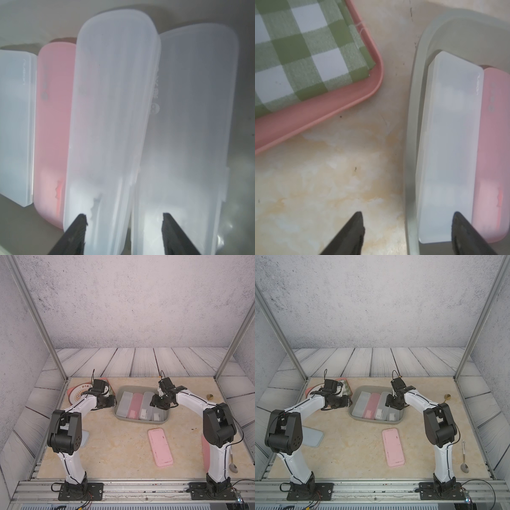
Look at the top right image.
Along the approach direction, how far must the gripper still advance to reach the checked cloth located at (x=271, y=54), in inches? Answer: ~3 in
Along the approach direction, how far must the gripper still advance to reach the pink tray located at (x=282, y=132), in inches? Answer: ~2 in
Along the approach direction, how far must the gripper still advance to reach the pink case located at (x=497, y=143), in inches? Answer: ~4 in
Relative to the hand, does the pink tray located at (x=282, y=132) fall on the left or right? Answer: left
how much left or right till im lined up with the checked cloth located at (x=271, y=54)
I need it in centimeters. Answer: left by 11 cm
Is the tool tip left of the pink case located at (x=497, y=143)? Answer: yep
